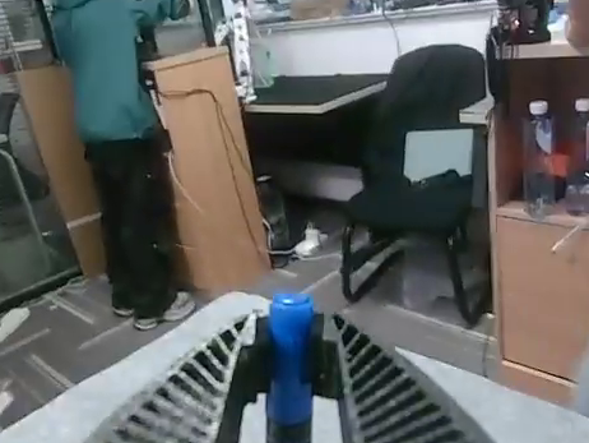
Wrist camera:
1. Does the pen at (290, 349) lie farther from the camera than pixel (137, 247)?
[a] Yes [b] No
b
